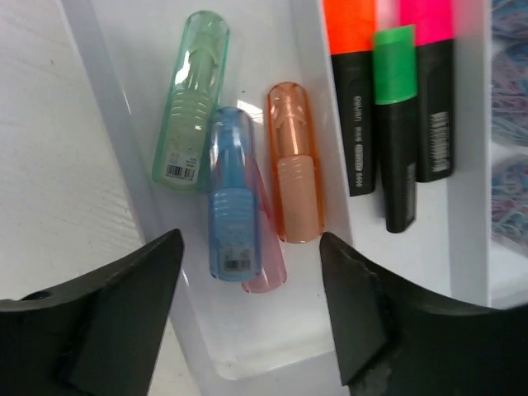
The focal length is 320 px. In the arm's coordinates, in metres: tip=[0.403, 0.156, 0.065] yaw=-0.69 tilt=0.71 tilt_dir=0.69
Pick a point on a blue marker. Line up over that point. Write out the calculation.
Blue marker: pixel (233, 179)
Going straight down, the gripper lands at: (250, 237)
Error right in the picture ≈ -0.007 m
Error up in the picture ≈ 0.026 m
Picture right, in the arm's axes = (cos(yaw), sin(yaw)) = (cos(-0.69), sin(-0.69)) = (0.771, -0.637)
Picture up, in the arm's axes = (-sin(yaw), cos(yaw)) = (0.637, 0.771)
Move = error right × picture right + error up × picture up = -0.007 × (0.771, -0.637) + 0.026 × (0.637, 0.771) = (0.011, 0.025) m
Target = tip + move = (0.403, 0.156) + (0.011, 0.025) = (0.414, 0.181) m
Distance to move = √(0.011² + 0.025²) = 0.027 m
Lined up already (within 0.02 m)? 0.027 ≥ 0.02, so no
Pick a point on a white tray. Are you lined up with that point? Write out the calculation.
White tray: pixel (257, 344)
Going straight down, the gripper lands at: (250, 237)
Error right in the picture ≈ 0.010 m
Error up in the picture ≈ -0.085 m
Picture right, in the arm's axes = (cos(yaw), sin(yaw)) = (cos(-0.69), sin(-0.69)) = (0.771, -0.637)
Picture up, in the arm's axes = (-sin(yaw), cos(yaw)) = (0.637, 0.771)
Move = error right × picture right + error up × picture up = 0.010 × (0.771, -0.637) + (-0.085) × (0.637, 0.771) = (-0.046, -0.072) m
Target = tip + move = (0.403, 0.156) + (-0.046, -0.072) = (0.357, 0.084) m
Distance to move = √((-0.046)² + (-0.072)²) = 0.085 m
Lined up (within 0.02 m)? 0.085 ≥ 0.02, so no
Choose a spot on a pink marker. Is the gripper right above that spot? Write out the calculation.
Pink marker: pixel (431, 16)
Going straight down, the gripper lands at: (250, 237)
Error right in the picture ≈ 0.090 m
Error up in the picture ≈ 0.105 m
Picture right, in the arm's axes = (cos(yaw), sin(yaw)) = (cos(-0.69), sin(-0.69)) = (0.771, -0.637)
Picture up, in the arm's axes = (-sin(yaw), cos(yaw)) = (0.637, 0.771)
Move = error right × picture right + error up × picture up = 0.090 × (0.771, -0.637) + 0.105 × (0.637, 0.771) = (0.136, 0.024) m
Target = tip + move = (0.403, 0.156) + (0.136, 0.024) = (0.539, 0.180) m
Distance to move = √(0.136² + 0.024²) = 0.138 m
Lined up (within 0.02 m)? 0.138 ≥ 0.02, so no
